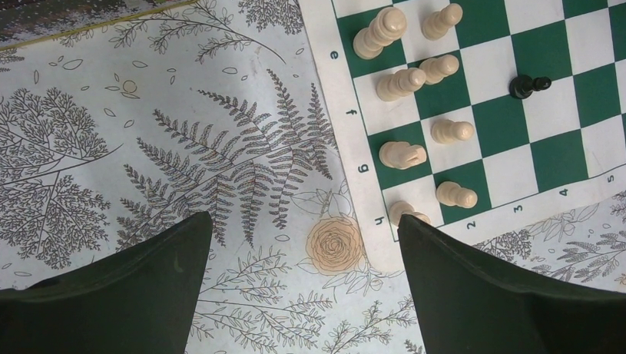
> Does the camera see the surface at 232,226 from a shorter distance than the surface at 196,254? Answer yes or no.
no
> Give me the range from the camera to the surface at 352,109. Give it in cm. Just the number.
20.9
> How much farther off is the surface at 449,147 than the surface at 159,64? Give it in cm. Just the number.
2.9
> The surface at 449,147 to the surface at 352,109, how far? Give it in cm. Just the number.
7.2
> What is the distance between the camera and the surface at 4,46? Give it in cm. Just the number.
17.8
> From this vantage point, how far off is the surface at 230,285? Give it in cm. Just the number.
21.4
